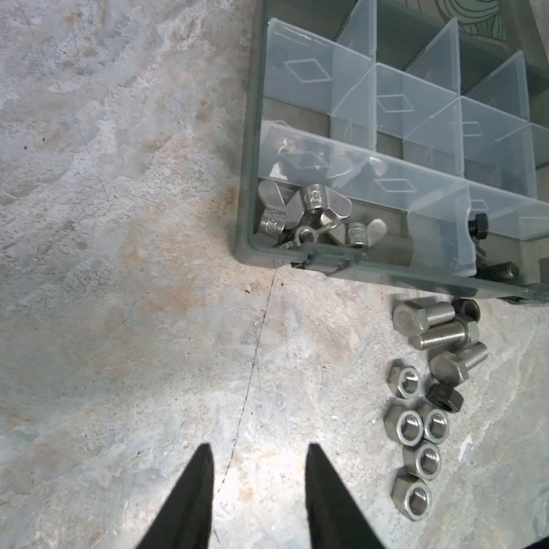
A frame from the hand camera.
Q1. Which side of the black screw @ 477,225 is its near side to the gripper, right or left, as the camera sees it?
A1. left

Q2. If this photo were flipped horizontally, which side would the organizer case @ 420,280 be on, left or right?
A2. left

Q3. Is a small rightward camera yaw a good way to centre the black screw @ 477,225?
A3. yes

